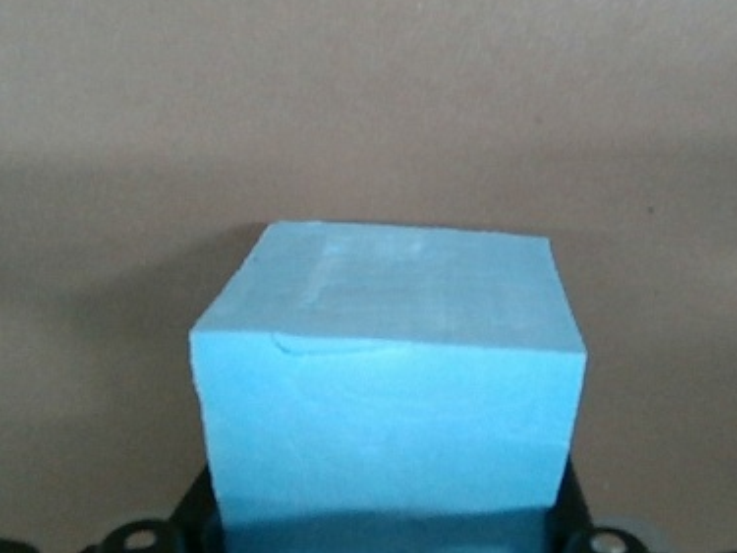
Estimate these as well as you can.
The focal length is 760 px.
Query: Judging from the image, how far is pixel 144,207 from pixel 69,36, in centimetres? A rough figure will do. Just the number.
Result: 4
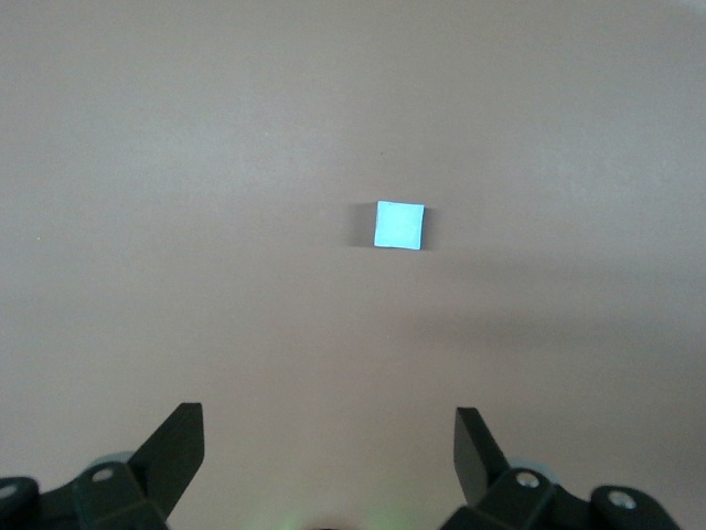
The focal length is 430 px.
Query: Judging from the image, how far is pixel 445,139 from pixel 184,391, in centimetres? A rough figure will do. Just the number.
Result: 56
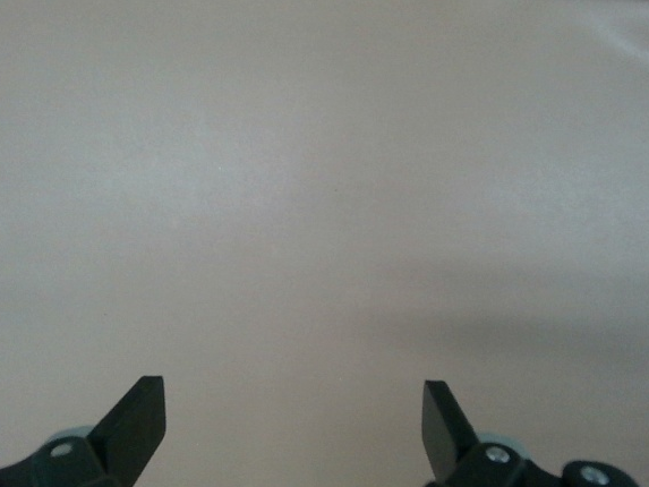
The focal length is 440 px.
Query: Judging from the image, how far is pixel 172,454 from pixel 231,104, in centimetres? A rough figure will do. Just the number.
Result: 52
